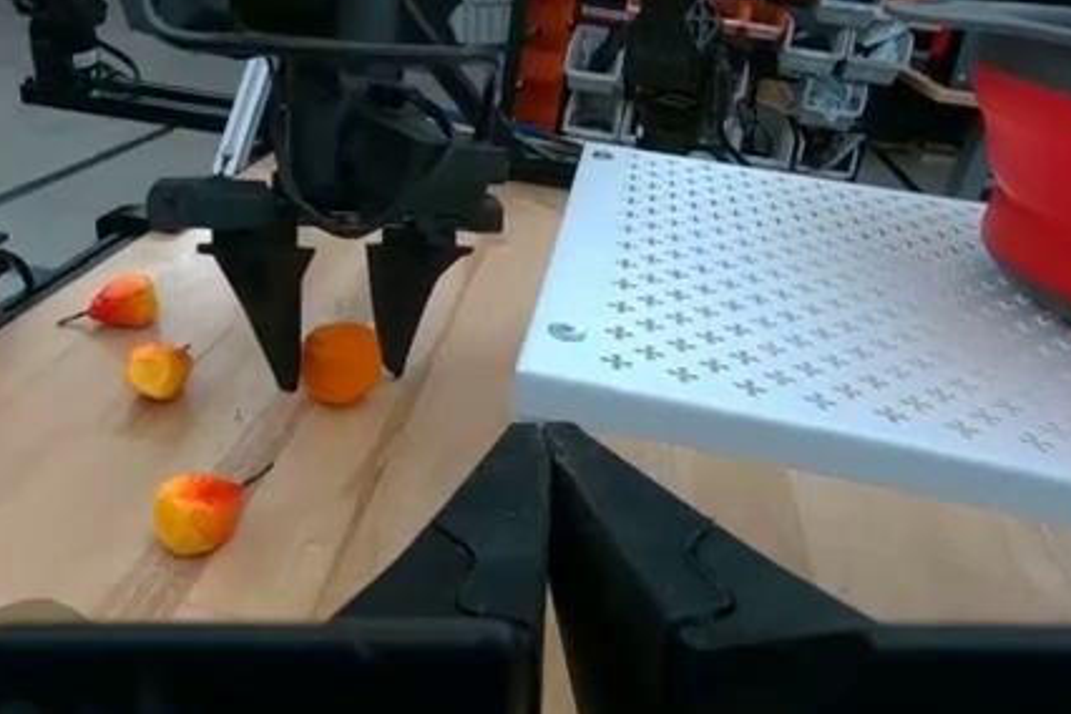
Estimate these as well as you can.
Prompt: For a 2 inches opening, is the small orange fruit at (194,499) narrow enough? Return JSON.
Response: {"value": true}

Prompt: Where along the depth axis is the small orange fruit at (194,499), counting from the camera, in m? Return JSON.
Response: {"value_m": 0.304}

